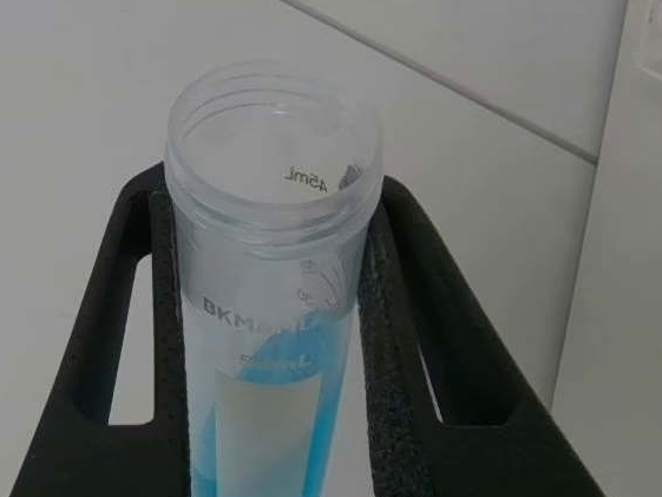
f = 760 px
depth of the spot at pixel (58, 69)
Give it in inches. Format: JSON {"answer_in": 13.1}
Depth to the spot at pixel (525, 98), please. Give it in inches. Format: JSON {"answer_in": 18.3}
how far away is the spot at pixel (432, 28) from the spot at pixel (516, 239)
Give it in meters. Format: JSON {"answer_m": 0.127}
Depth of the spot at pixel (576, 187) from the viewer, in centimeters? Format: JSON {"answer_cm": 47.7}
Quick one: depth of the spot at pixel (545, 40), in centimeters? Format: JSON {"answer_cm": 47.7}
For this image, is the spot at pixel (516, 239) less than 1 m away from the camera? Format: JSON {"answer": true}
